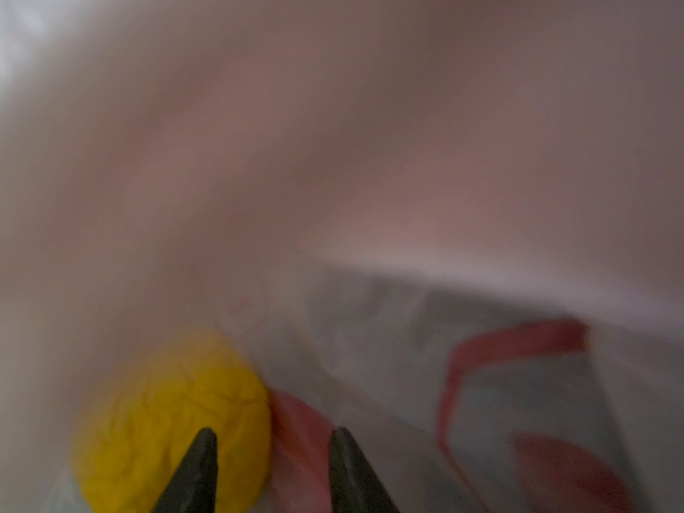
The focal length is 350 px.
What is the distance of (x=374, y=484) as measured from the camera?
0.077 meters

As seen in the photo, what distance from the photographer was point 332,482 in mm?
90

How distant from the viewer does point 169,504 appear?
6.4cm

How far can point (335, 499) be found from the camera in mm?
87

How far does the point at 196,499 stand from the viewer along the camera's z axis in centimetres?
6.8

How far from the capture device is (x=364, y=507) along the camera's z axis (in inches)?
2.84
